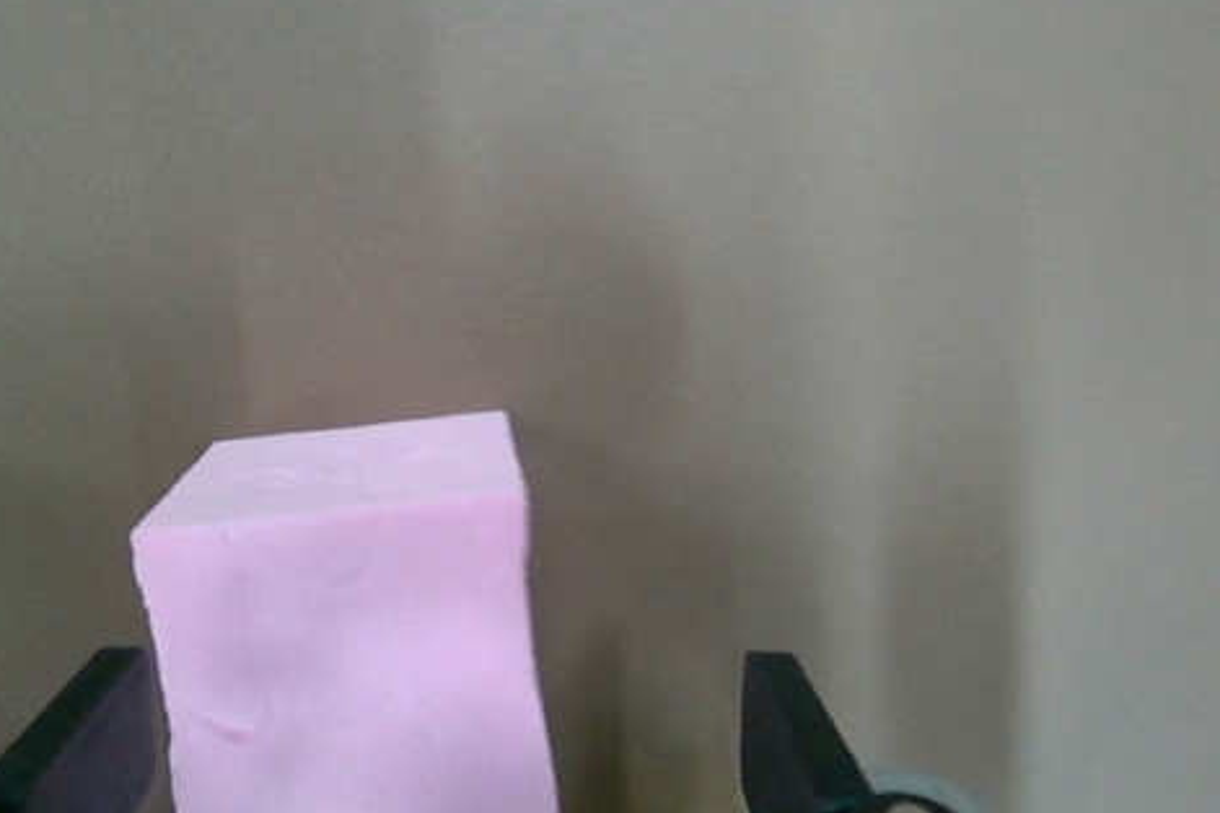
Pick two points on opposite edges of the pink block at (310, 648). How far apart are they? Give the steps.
True size ≈ 5.5 cm
Opposite edges: (158, 665), (529, 625)
Size in the image = √((529 - 158)² + (665 - 625)²) = 373 px
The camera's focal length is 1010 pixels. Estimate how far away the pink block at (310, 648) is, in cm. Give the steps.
Distance from the camera = focal length · true size / size in the image = 1010 · 5.5 / 373 = 14.9 cm
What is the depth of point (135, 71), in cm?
19.9
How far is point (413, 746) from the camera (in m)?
0.15
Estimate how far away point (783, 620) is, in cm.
22.2
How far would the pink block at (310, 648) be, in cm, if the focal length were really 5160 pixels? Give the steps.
Distance from the camera = focal length · true size / size in the image = 5160 · 5.5 / 373 = 76.1 cm
